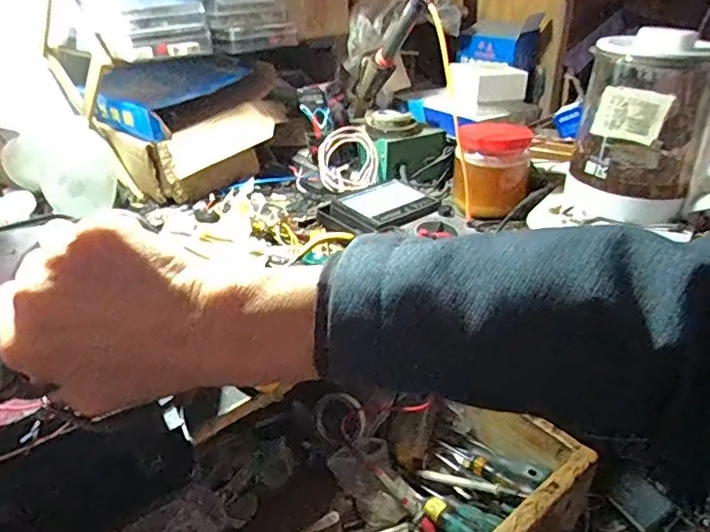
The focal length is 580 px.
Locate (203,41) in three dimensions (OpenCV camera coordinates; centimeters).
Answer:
(-19.3, -28.6, 74.5)

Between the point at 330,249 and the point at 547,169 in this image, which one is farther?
the point at 547,169

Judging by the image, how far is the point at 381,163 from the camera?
2.710 feet

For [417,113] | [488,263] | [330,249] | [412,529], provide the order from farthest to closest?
[417,113] → [330,249] → [412,529] → [488,263]

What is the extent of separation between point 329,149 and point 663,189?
1.411 feet

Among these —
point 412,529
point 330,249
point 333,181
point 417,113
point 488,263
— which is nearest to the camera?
point 488,263

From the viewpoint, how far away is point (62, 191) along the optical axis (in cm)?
75.0

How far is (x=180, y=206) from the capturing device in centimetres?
78.2

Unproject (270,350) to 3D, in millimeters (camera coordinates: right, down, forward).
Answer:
(-41, 41, 282)

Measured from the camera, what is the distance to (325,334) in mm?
273

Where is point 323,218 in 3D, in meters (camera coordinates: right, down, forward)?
(-0.039, -0.059, 0.731)

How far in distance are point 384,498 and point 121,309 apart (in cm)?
41.2

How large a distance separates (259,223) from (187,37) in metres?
0.252

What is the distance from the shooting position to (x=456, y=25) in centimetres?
108.4

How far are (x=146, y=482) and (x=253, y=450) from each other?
0.772ft

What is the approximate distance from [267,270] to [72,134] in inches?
12.43

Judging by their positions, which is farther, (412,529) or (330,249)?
(330,249)

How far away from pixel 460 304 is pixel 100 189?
2.032 feet

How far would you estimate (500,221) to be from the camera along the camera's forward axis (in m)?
0.730

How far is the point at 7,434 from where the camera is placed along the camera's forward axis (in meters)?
0.352

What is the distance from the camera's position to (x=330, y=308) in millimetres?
274

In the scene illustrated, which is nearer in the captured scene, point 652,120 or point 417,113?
point 652,120

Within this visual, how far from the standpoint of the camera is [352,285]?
0.276m
